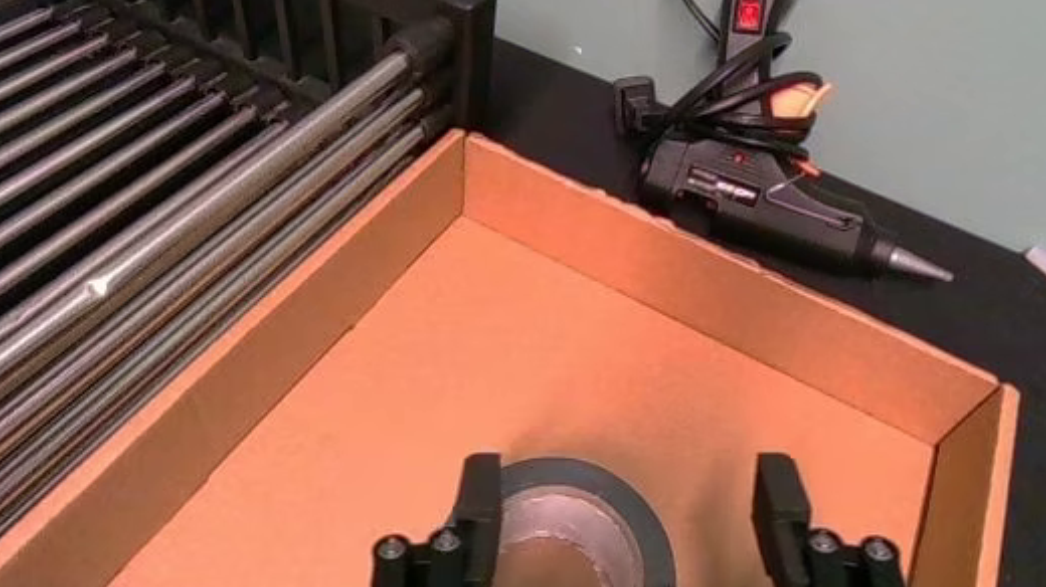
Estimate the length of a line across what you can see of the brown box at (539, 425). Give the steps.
Real size ~ 23.2 cm
Opposite edges: (127, 425), (1014, 425)
Apparent size = 1014 - 127 = 887 px
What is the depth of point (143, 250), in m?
0.176
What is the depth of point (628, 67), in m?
0.369
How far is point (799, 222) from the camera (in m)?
0.298
